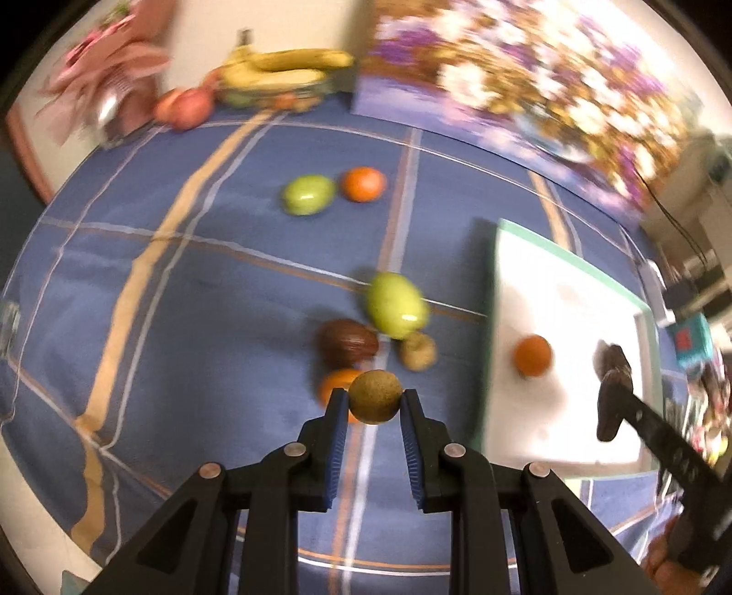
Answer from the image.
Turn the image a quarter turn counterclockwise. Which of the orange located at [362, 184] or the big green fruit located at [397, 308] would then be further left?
the orange
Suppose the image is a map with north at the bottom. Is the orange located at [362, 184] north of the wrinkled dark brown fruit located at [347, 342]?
no
